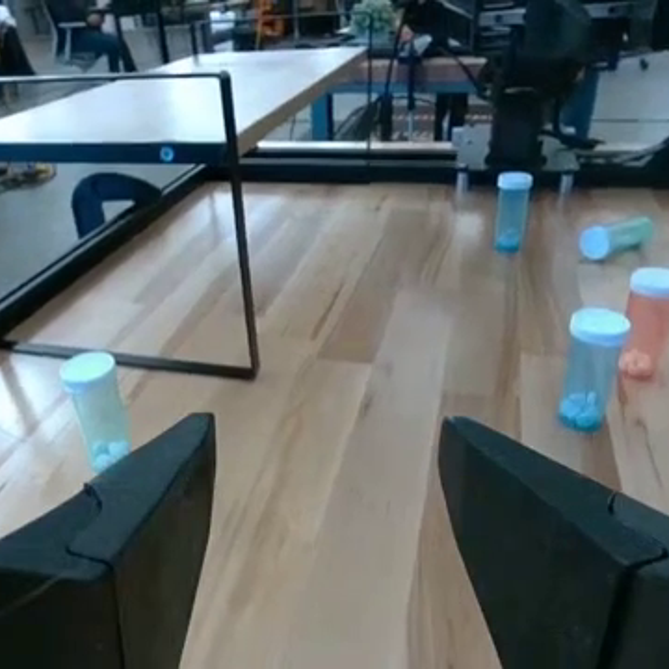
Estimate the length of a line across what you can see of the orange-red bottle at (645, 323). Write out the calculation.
Actual size ≈ 6.5 cm
Edge pixels: (629, 376), (662, 268)
Apparent size = √((662 − 629)² + (376 − 268)²) = 113 px
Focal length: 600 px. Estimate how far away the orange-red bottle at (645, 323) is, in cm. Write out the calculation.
Depth = focal length × actual size ÷ apparent size = 600 × 6.5 ÷ 113 = 34.5 cm
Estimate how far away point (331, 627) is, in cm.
22.6
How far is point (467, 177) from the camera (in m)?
0.648
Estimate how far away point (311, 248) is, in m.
0.545
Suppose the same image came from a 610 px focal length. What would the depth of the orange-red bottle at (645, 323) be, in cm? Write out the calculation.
Depth = focal length × actual size ÷ apparent size = 610 × 6.5 ÷ 113 = 35.1 cm
